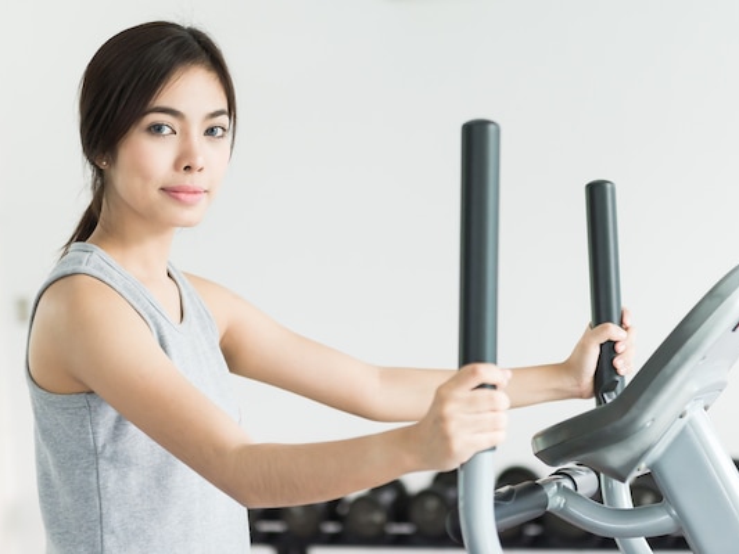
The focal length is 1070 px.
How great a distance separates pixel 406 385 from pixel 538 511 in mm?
646

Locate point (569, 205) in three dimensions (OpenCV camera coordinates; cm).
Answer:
(76, -27, 408)

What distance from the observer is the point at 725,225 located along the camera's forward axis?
13.0ft

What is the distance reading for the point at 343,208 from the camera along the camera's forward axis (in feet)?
14.0

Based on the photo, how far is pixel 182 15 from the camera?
169 inches

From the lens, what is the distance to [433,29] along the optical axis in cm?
422

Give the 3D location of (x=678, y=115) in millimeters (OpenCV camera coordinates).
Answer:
(1165, -608, 4008)

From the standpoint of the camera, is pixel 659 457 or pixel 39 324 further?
pixel 39 324

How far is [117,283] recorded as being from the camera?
57.1 inches

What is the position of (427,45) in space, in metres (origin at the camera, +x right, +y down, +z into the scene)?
(0.23, -0.92, 4.23)

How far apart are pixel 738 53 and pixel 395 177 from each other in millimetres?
1369

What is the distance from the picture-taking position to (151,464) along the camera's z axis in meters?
1.48

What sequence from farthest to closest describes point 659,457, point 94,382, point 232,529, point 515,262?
1. point 515,262
2. point 232,529
3. point 94,382
4. point 659,457

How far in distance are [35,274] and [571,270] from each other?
2.20 metres

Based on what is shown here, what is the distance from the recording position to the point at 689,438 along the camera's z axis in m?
1.05

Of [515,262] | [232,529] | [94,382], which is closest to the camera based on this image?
[94,382]

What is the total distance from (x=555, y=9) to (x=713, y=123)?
0.75m

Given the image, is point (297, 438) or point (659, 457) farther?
point (297, 438)

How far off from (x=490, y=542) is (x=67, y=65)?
3.87 meters

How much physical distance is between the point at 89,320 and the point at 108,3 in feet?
11.2

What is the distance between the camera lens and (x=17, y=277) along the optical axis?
445 centimetres

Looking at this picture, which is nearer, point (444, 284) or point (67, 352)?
point (67, 352)

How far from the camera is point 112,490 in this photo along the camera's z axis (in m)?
1.45
